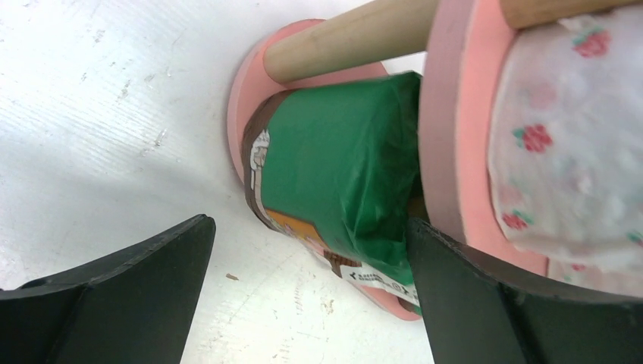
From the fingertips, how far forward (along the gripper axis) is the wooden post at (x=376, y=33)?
roughly 8 centimeters

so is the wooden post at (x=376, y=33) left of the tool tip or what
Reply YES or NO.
NO

